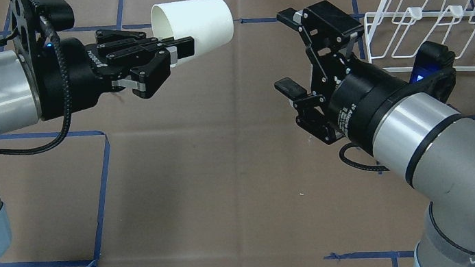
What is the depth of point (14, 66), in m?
0.438
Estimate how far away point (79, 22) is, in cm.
100.1
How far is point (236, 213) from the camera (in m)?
0.820
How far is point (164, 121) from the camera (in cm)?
89.8
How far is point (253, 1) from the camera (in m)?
1.001
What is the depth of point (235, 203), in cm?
82.5
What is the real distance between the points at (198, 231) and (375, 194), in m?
0.309
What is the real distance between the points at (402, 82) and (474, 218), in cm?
13.6
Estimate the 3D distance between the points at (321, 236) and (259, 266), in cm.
11.5
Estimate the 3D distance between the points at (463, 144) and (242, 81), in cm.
58.9
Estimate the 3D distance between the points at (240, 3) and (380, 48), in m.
0.297
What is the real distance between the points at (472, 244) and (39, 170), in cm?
72.6
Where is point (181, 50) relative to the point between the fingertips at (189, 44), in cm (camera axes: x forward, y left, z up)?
-2.0, 0.7, -1.0
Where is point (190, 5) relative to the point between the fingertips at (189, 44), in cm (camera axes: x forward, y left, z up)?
2.3, 0.0, 5.3
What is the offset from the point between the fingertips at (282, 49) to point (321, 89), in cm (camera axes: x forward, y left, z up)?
-5.3, -3.5, -5.1
